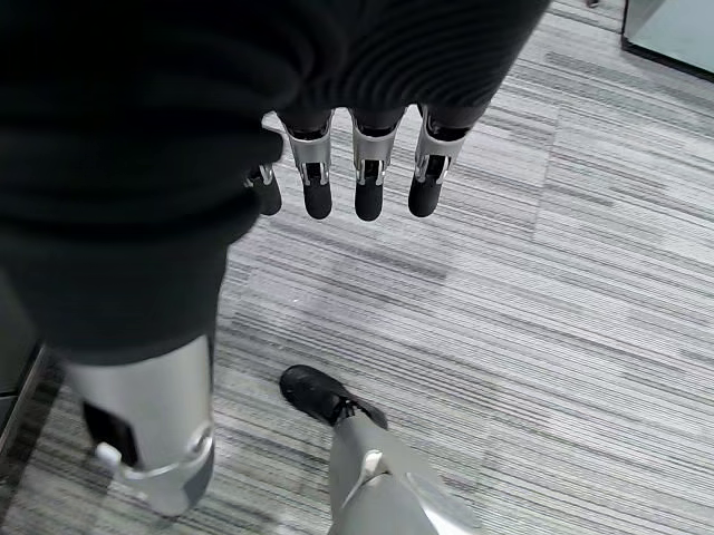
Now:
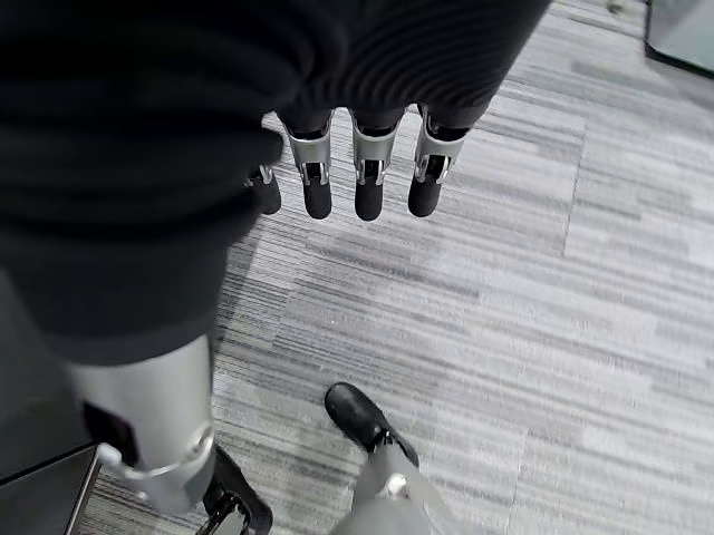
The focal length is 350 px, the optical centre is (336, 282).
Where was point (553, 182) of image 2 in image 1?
[525, 167]
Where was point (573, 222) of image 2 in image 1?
[544, 207]
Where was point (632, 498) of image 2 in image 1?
[601, 491]
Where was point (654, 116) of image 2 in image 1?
[628, 106]
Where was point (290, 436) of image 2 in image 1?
[246, 415]
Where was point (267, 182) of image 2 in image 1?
on the gripper
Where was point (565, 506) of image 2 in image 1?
[529, 496]
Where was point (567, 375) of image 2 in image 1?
[534, 360]
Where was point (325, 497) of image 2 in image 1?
[279, 478]
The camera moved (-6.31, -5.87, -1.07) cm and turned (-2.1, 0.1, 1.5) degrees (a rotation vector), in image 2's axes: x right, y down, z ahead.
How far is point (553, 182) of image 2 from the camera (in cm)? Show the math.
Same point in image 1: (525, 167)
Lens distortion: small
Corrected for the turn = (525, 167) rotated by (2.1, -0.1, -1.5) degrees = (523, 148)
Shift in y = 148 - 182 = -34 px
Pixels from centre = 148 - 282 = -134 px
Depth = (focal length × move down - pixels from centre × move ahead) / shift = (350 × (-5.87) - (-134) × (-1.07)) / (-34) = (-2054.5 - 143.38) / (-34) = -2197.88 / (-34) = 64.6 cm
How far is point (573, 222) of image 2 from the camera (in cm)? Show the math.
Same point in image 1: (544, 207)
Lens distortion: small
Corrected for the turn = (544, 207) rotated by (2.1, -0.1, -1.5) degrees = (543, 188)
Shift in y = 188 - 222 = -34 px
Pixels from centre = 188 - 282 = -94 px
Depth = (focal length × move down - pixels from centre × move ahead) / shift = (350 × (-5.87) - (-94) × (-1.07)) / (-34) = (-2054.5 - 100.58) / (-34) = -2155.08 / (-34) = 63.4 cm
